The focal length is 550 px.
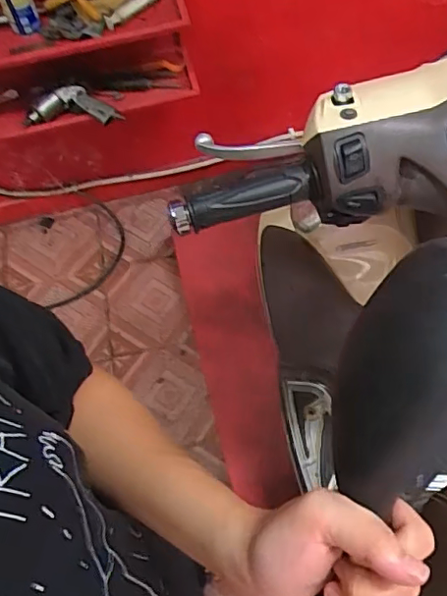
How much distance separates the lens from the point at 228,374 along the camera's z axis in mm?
1494

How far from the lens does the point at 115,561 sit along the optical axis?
1.232ft

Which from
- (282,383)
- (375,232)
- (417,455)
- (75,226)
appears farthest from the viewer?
(75,226)

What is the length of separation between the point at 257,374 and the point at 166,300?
0.365m

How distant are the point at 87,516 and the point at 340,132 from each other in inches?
13.17

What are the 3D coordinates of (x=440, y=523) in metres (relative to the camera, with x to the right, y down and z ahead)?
(0.253, 0.263, 0.641)

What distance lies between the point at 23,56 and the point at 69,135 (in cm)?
44.5

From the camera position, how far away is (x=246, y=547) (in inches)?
12.53

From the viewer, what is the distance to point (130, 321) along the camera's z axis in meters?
1.634

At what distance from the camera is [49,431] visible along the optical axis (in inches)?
12.80

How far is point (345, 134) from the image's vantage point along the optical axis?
441mm

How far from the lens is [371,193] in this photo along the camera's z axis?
0.454m

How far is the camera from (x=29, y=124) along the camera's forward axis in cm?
127.4

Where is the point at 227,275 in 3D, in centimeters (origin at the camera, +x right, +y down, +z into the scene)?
(1.2, -6.3, 154.6)

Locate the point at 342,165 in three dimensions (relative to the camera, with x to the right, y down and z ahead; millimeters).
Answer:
(96, -107, 441)

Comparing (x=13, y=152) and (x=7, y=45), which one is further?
(x=13, y=152)

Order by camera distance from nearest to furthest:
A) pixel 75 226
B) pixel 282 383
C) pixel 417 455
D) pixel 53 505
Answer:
pixel 417 455 < pixel 53 505 < pixel 282 383 < pixel 75 226

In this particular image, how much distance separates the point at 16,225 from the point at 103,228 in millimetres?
266

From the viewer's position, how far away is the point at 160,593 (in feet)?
1.502

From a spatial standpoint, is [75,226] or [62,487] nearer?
[62,487]

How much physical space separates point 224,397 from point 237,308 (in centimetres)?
24.0

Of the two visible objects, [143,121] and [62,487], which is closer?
[62,487]

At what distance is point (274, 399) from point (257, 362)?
102 mm
